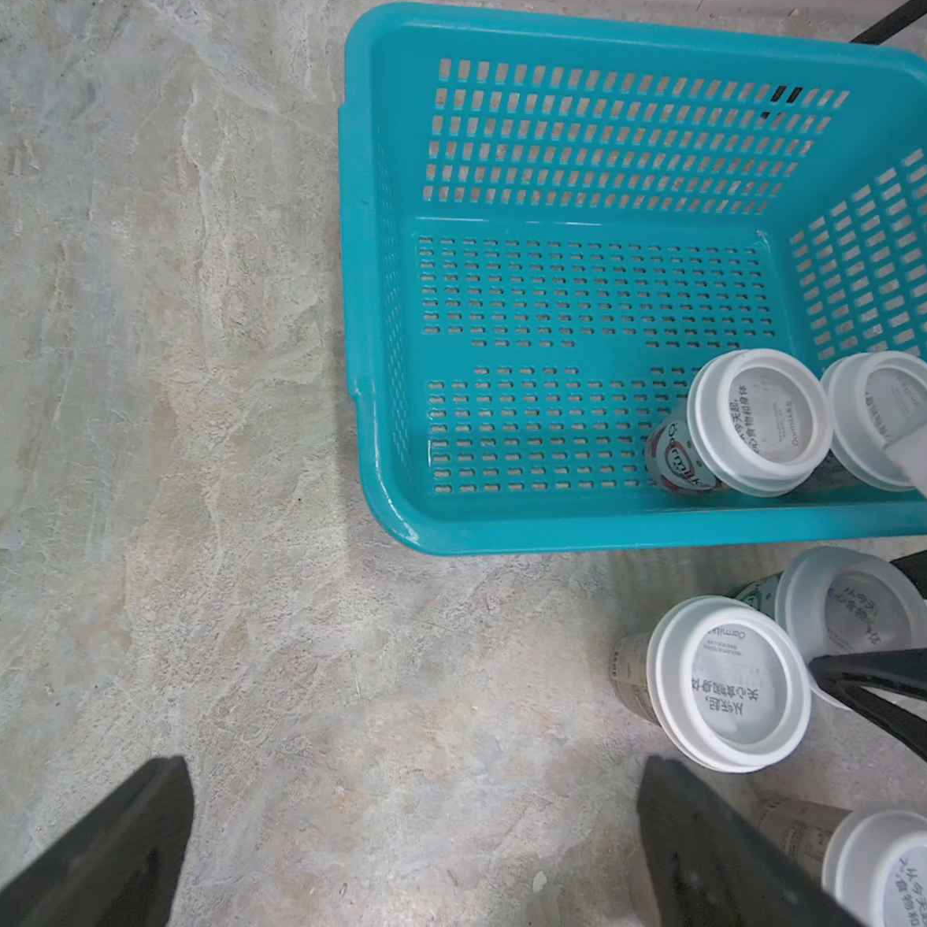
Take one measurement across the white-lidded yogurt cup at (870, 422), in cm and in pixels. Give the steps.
Physical size: about 6.6 cm
Opposite edges: (853, 474), (895, 351)
Apparent size = sqrt((895 - 853)^2 + (474 - 351)^2) = 130 px
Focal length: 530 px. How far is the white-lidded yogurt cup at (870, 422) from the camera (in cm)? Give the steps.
Distance = focal length * physical size / apparent size = 530 * 6.6 / 130 = 26.9 cm
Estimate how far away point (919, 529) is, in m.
0.231
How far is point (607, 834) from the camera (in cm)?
27.7
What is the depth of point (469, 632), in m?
0.295
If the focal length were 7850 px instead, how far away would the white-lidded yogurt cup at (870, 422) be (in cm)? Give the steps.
Distance = focal length * physical size / apparent size = 7850 * 6.6 / 130 = 398.5 cm
